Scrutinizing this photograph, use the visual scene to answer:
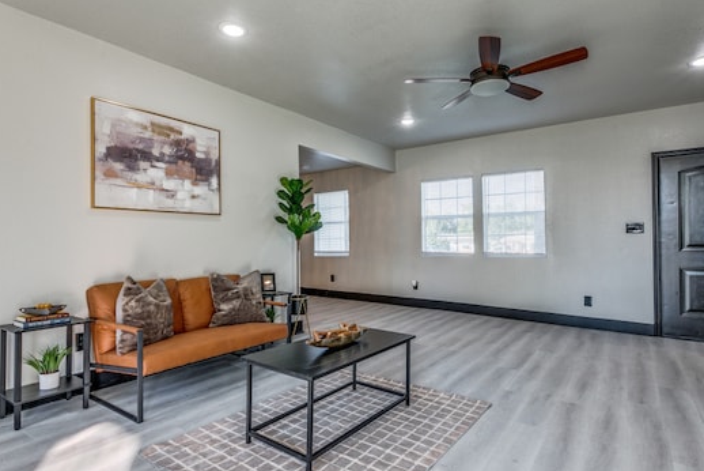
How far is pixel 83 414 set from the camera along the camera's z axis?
274 cm

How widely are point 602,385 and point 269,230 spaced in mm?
3606

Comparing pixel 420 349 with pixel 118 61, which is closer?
pixel 118 61

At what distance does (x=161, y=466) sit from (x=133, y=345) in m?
0.98

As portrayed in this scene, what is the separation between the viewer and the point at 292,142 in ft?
16.4

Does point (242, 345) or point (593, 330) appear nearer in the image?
point (242, 345)

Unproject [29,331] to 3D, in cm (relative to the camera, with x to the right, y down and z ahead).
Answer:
(-212, 63, 265)

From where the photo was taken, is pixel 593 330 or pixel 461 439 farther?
pixel 593 330

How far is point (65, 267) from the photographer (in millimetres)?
3049

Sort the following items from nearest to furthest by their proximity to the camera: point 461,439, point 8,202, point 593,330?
point 461,439 < point 8,202 < point 593,330

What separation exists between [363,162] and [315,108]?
163 cm

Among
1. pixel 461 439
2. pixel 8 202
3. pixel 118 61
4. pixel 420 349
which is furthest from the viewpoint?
pixel 420 349

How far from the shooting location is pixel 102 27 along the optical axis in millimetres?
3050

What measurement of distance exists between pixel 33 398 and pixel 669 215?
642 cm

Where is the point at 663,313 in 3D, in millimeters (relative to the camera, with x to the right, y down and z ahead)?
(3830, 959, 4774)

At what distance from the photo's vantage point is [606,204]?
514 centimetres

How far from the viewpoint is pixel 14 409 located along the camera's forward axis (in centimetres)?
254

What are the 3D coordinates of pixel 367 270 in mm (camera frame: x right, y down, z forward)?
(306, 659, 7502)

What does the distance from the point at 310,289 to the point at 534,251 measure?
15.0 ft

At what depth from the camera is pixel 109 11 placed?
2.83 metres

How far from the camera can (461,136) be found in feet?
20.1

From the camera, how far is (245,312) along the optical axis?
369 centimetres

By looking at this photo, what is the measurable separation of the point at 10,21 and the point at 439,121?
4.36m
